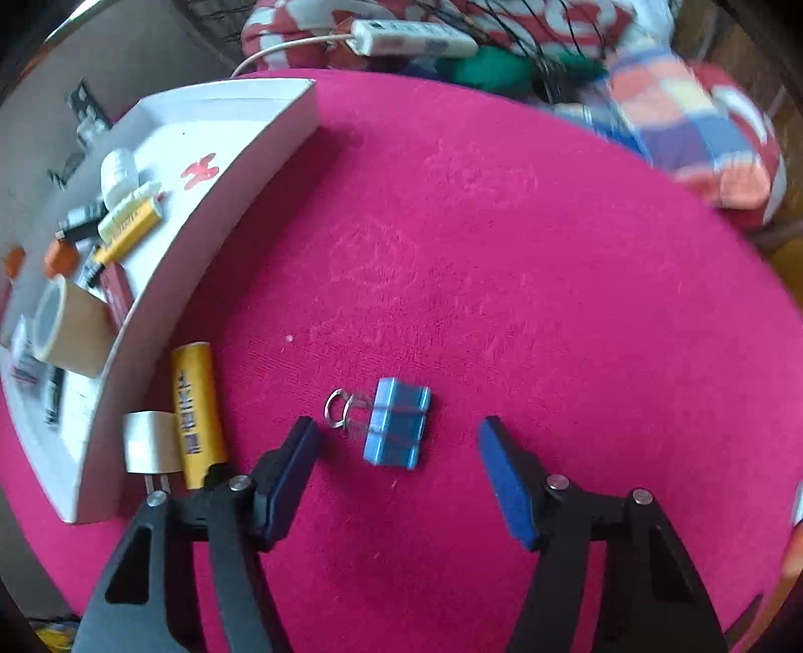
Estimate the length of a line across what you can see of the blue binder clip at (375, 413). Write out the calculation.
Actual size ~ 3.1 cm
Opposite edges: (365, 460), (383, 377)
Apparent size = sqrt((383 - 365)**2 + (460 - 377)**2) = 85 px
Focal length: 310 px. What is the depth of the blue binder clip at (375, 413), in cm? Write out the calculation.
Depth = focal length * actual size / apparent size = 310 * 3.1 / 85 = 11.3 cm
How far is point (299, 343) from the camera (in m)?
0.13
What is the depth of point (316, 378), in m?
0.12
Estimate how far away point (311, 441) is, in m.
0.10
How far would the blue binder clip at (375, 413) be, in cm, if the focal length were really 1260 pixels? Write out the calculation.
Depth = focal length * actual size / apparent size = 1260 * 3.1 / 85 = 46.0 cm
